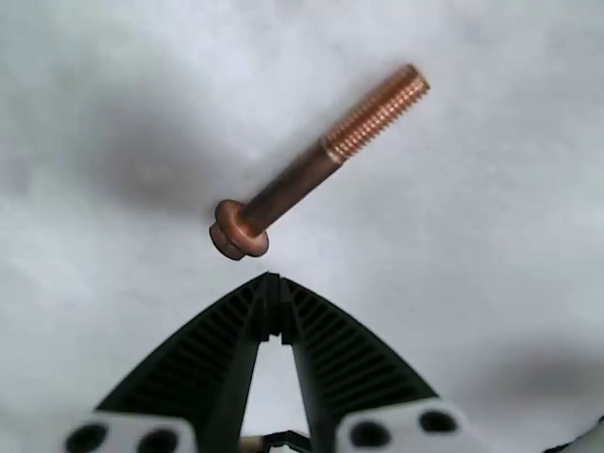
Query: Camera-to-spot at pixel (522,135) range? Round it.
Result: 0.12 m
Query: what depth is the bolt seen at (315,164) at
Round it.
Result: 0.13 m
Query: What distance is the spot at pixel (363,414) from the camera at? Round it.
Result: 0.08 m
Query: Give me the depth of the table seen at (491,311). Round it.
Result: 0.16 m
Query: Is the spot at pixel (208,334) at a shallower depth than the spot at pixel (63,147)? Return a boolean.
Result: true
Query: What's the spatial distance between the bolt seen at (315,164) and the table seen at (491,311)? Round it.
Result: 0.09 m
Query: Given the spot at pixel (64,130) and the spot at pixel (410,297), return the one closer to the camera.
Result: the spot at pixel (64,130)
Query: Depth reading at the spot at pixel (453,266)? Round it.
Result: 0.15 m
